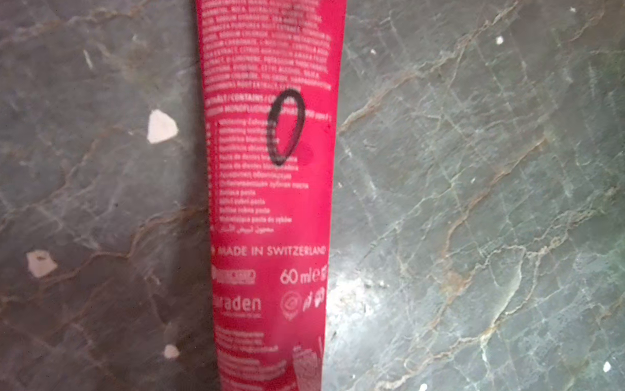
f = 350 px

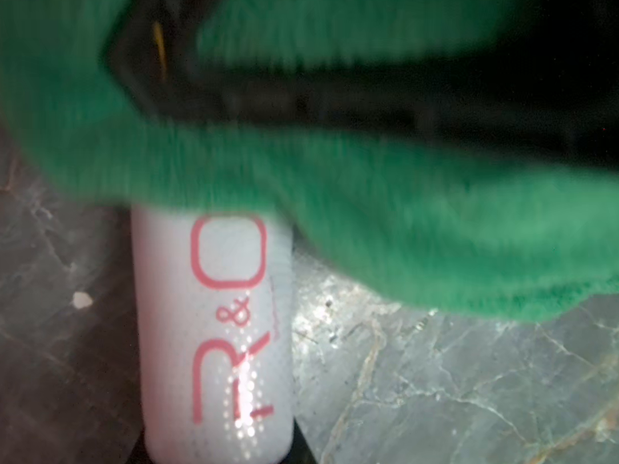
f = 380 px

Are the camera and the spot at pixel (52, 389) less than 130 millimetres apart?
yes

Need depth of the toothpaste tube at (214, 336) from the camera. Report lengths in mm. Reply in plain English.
Around 70 millimetres.

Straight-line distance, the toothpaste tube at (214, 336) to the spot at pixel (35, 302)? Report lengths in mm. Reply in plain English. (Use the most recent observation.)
It comes to 49 millimetres.

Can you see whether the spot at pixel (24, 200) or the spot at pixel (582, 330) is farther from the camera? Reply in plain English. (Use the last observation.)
Farther: the spot at pixel (582, 330)

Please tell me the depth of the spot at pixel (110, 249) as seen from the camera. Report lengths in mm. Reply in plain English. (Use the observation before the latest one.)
Its depth is about 93 millimetres.

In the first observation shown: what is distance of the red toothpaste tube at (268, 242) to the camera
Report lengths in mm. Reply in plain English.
89 millimetres, roughly.

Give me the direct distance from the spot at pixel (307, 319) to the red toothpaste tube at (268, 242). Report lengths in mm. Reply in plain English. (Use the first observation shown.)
23 millimetres

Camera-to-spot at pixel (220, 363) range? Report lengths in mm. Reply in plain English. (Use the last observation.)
Somewhere near 69 millimetres.

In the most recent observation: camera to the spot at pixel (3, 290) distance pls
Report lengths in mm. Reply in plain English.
The spot at pixel (3, 290) sits about 78 millimetres away.

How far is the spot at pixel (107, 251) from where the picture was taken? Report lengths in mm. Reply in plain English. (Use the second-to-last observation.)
93 millimetres.

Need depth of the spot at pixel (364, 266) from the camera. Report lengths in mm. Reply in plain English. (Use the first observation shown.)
Around 124 millimetres.

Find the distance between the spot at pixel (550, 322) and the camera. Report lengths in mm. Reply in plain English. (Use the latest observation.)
Depth: 136 millimetres.

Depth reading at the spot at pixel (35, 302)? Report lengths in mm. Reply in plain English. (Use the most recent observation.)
Its depth is about 81 millimetres.

